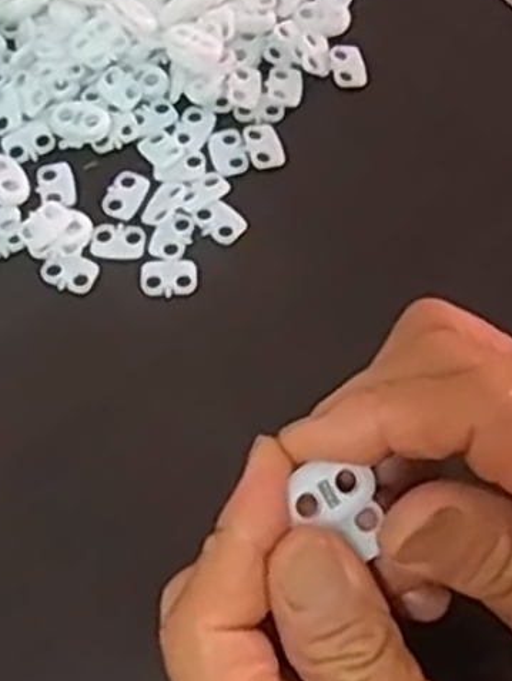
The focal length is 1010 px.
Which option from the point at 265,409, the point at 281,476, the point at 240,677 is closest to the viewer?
the point at 240,677

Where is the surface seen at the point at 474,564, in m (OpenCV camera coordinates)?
(0.047, 0.048, 0.223)

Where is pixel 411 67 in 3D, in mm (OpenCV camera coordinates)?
(58, -102, 369)

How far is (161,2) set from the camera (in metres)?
0.363

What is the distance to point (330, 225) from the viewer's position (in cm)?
35.1

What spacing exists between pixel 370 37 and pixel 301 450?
206mm

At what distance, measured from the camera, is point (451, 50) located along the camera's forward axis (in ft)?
1.215

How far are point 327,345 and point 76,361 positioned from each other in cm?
8.5

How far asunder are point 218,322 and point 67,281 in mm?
53

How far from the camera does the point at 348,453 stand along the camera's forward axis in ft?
0.733

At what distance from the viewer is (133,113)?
0.361 m

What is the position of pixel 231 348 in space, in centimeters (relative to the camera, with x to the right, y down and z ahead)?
(-0.8, 0.2, 33.9)

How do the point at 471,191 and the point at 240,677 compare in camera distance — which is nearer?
the point at 240,677

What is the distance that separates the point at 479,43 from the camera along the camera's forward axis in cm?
37.2

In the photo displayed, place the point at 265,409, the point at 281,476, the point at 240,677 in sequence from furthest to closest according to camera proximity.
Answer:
1. the point at 265,409
2. the point at 281,476
3. the point at 240,677

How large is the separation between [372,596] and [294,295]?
14.2 cm

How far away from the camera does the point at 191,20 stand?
36.2 centimetres

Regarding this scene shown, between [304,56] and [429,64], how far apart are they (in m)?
0.047

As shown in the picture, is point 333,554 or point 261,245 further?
point 261,245

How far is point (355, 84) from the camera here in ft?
1.208

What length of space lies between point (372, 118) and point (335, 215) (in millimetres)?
41

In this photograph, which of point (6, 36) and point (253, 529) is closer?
point (253, 529)

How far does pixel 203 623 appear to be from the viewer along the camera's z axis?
0.692 ft
